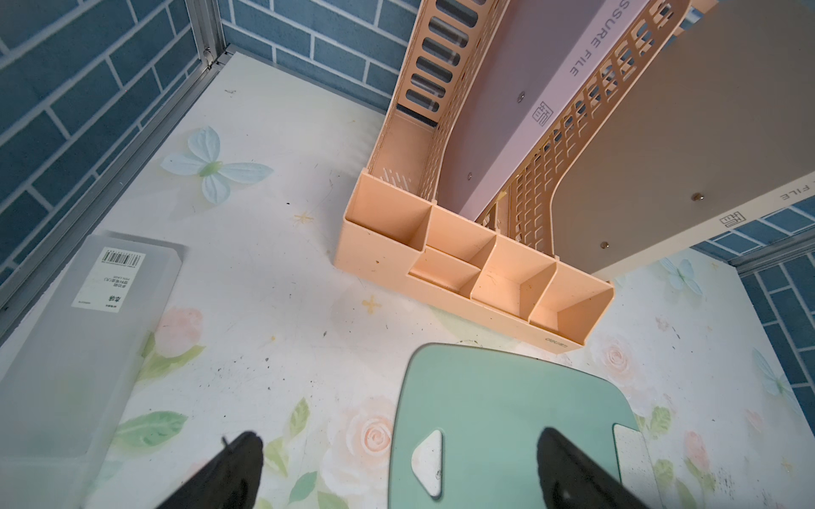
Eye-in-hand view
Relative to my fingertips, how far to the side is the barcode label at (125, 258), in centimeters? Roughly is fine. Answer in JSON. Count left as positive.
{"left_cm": 25}
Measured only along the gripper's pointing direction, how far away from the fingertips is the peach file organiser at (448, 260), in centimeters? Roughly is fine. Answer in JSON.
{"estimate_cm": 23}
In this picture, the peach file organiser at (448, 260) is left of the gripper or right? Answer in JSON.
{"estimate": "right"}
